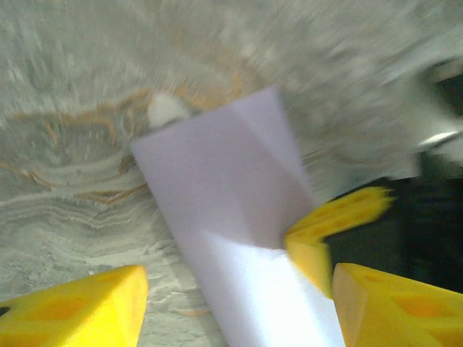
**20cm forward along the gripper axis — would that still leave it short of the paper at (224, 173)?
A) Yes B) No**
B

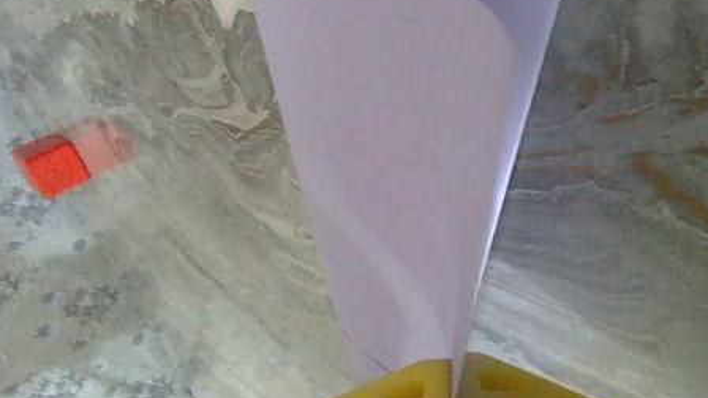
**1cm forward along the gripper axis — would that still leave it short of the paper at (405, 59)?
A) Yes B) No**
A

